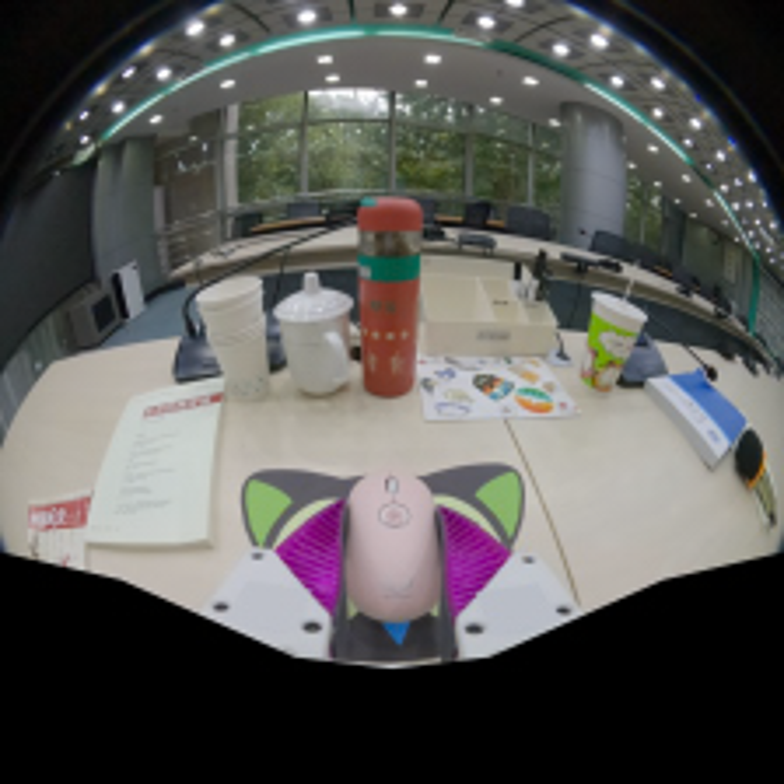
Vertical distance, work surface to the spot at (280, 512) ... 0 inches.
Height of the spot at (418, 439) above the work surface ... 0 inches.
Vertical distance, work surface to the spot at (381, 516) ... 4 inches.
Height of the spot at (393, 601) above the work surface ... 3 inches.
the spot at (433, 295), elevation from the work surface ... 3 inches.
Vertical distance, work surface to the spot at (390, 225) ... 8 inches.
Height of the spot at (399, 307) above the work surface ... 4 inches.
